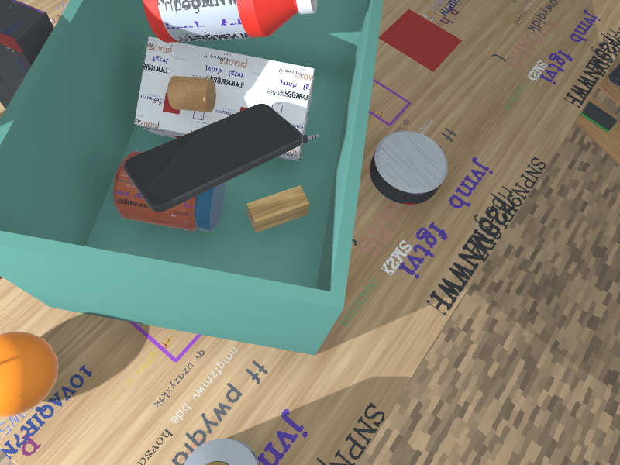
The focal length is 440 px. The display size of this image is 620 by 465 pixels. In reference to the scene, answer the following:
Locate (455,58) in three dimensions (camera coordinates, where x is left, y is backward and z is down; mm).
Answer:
(-205, -626, -245)

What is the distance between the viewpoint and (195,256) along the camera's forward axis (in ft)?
1.514

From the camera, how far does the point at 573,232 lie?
4.681 ft

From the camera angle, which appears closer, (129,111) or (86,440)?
(86,440)

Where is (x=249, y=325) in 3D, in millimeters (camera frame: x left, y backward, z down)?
(49, -365, 77)

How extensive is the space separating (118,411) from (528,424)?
44.04 inches

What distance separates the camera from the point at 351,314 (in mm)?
455

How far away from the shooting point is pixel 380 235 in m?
0.496

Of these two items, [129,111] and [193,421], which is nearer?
[193,421]

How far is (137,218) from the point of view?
43.8 centimetres

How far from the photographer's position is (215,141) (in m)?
0.402

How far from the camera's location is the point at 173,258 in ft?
1.505

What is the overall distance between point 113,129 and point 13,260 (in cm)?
21.2

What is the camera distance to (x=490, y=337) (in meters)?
1.251

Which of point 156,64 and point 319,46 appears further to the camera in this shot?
point 319,46

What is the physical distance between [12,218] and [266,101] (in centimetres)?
25.1

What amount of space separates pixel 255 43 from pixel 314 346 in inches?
15.51
